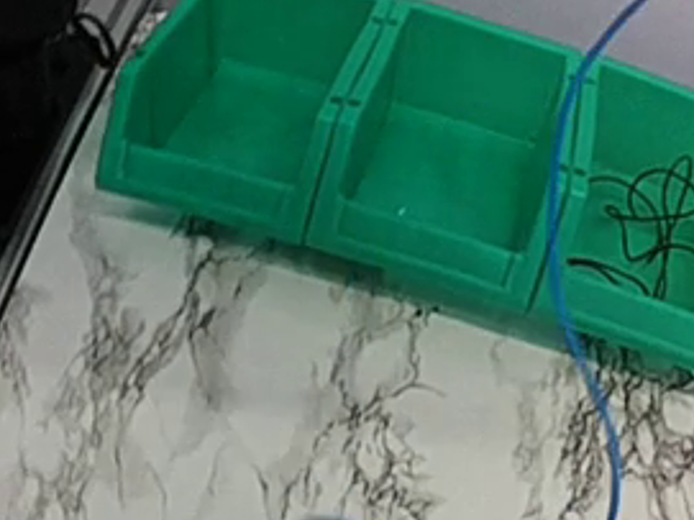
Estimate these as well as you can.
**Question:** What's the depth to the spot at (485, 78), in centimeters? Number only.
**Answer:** 55.5

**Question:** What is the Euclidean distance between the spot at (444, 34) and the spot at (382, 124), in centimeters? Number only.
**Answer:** 6.9

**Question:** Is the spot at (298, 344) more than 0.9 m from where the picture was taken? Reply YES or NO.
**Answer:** NO

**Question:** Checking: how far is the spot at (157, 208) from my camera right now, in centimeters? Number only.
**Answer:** 49.9

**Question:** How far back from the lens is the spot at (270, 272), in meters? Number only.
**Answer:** 0.477

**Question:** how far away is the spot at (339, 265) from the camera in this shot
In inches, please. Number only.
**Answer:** 19.2

